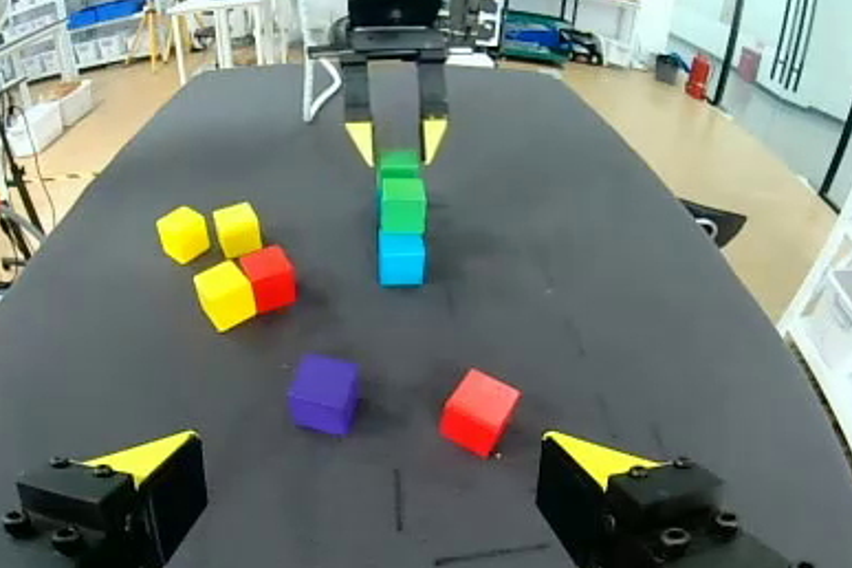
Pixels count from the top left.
How much distance lies between the small yellow cube at (186, 243) and the purple cube at (322, 397), point to point?
(A) 12.8 in
(B) 7.6 in
(B) 7.6 in
Range to the red cube at (478, 412)?
(A) 8.7 in
(B) 4.0 in
(A) 8.7 in
Need the farther of the small yellow cube at (186, 243) and the purple cube at (322, 397) from the camera.
(A) the small yellow cube
(B) the purple cube
(A) the small yellow cube
How far should the jaws open to grab the purple cube at (322, 397)?
(A) 2.6 in
(B) 0.3 in
(C) 1.3 in
(D) 0.7 in
(C) 1.3 in
The red cube at (478, 412) less wide than 3 in?
(A) Yes
(B) No
(A) Yes
